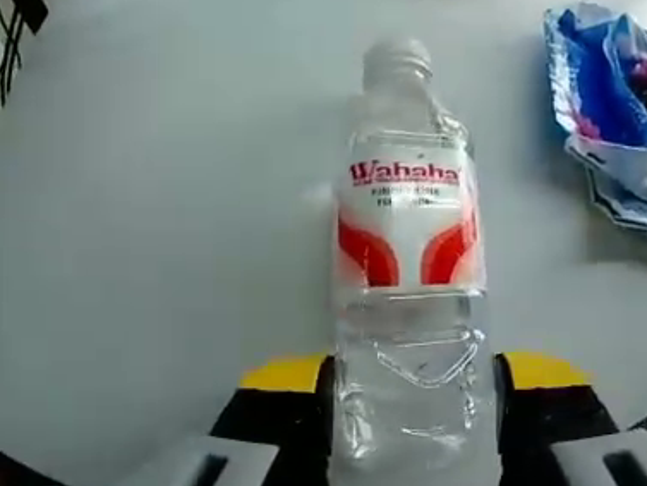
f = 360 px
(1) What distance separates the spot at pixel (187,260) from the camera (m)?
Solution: 0.161 m from the camera.
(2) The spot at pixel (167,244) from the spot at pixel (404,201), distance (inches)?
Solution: approx 4.5 in
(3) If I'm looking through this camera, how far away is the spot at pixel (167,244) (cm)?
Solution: 16.2 cm from the camera.
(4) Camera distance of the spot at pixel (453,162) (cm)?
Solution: It's roughly 11.2 cm from the lens.
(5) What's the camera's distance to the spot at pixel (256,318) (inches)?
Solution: The depth is 6.1 in.
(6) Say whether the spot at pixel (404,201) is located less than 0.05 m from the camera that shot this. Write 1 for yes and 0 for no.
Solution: 0
